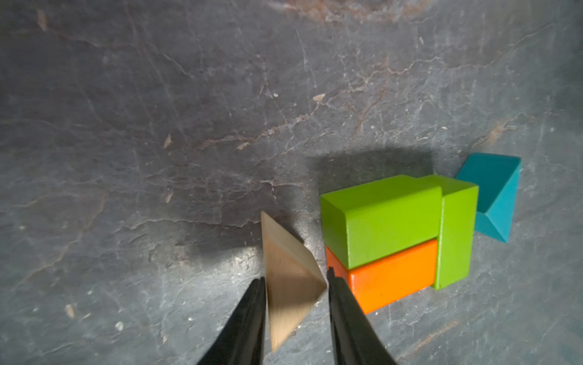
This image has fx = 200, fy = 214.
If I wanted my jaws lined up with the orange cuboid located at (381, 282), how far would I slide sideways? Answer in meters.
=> Right 0.048 m
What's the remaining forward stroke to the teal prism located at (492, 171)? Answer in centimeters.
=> 6.3 cm
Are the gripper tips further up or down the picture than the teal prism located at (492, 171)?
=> Down
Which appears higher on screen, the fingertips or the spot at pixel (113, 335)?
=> The fingertips
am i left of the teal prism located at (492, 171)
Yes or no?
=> Yes
